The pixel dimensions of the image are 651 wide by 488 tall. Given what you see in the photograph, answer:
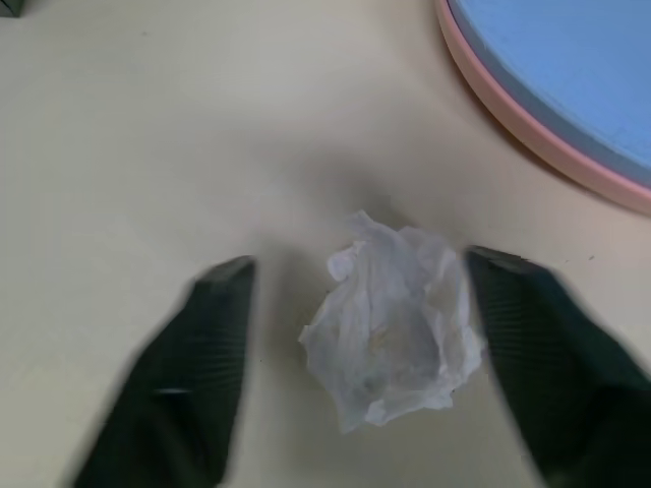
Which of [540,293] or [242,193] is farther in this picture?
[242,193]

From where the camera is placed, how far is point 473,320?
97 mm

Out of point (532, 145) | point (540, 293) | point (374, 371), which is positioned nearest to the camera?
point (540, 293)

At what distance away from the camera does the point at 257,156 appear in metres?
0.141

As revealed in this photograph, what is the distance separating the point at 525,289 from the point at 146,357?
0.068m

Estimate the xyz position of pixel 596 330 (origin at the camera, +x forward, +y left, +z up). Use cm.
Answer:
(6.5, -4.5, -1.5)

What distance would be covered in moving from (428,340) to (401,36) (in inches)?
5.18

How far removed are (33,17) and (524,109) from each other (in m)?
0.186

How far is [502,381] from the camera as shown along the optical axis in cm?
8.3

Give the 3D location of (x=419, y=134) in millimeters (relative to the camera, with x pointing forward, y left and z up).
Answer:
(149, -36, 40)

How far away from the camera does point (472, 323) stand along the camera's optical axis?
0.318 feet

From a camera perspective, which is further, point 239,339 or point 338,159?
point 338,159

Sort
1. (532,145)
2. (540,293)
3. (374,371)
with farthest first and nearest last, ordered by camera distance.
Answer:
(532,145) → (374,371) → (540,293)

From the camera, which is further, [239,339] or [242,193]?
[242,193]

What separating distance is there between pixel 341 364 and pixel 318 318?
13mm

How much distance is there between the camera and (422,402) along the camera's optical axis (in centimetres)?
8.9

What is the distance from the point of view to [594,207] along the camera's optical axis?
142 millimetres

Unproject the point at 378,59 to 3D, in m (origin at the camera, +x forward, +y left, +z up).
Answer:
(0.161, -0.023, 0.073)

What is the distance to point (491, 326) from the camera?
0.089 meters

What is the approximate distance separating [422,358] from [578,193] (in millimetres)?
97

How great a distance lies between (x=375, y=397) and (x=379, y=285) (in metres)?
0.026

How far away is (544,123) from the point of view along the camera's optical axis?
12.2 centimetres

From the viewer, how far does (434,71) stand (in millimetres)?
160
